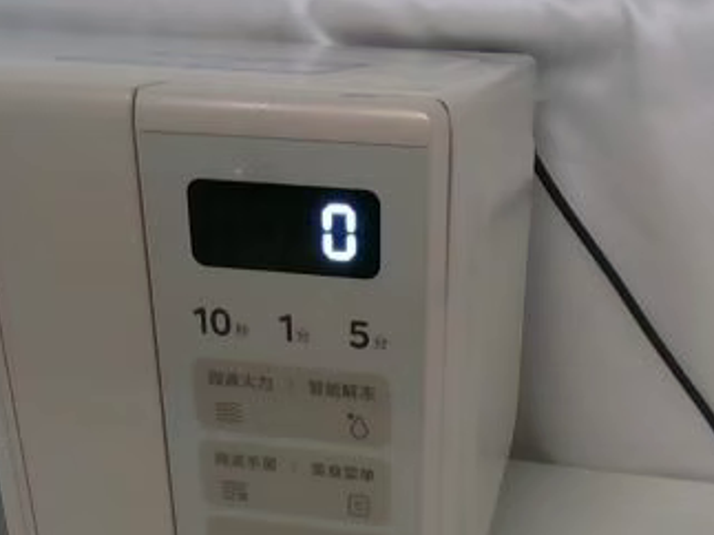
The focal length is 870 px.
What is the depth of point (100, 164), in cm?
23.1
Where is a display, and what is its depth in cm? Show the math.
Location: (246, 224)
Opposite edges: (191, 222), (378, 234)
Size in pixels = sqrt((378 - 191)**2 + (234 - 222)**2) = 187 px
Physical size ~ 5.1 cm
Depth = focal length * physical size / size in pixels = 870 * 5.1 / 187 = 23.7 cm
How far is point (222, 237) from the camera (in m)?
0.234
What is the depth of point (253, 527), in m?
0.269
